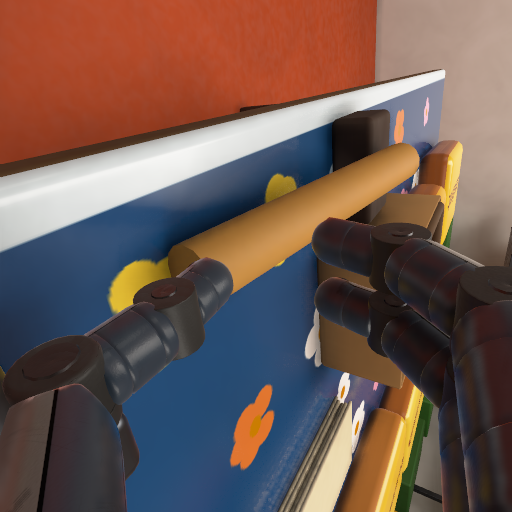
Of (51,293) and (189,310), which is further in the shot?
(51,293)

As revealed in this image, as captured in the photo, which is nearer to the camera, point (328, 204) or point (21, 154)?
point (328, 204)

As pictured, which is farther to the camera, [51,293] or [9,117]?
[9,117]

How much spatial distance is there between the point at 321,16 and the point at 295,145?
2.228 metres

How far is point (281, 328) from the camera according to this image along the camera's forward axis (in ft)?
1.273

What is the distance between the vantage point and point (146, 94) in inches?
45.13

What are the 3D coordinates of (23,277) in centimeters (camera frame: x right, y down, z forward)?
(-10.1, 0.9, 15.6)

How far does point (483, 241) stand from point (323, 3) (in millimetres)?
2462

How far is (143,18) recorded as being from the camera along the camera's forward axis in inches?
43.24

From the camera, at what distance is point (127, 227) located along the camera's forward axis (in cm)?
19.9

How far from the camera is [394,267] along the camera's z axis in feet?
0.305

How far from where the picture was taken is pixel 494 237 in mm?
3230

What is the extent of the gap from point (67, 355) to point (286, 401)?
387 millimetres

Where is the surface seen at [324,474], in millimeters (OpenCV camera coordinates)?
(97, 308, 507)

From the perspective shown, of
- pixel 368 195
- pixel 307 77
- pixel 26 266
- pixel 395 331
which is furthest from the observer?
pixel 307 77

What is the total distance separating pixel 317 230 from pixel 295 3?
2.172 metres

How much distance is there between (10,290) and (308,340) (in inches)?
14.47

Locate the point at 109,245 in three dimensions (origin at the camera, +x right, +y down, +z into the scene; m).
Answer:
(-0.078, -0.006, 0.191)

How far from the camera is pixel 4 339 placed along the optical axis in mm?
153

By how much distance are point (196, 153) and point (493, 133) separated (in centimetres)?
345.0

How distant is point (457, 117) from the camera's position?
9.831ft

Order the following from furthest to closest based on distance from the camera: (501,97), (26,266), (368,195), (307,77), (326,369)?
(501,97)
(307,77)
(326,369)
(368,195)
(26,266)

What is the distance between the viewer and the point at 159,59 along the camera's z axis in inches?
46.08
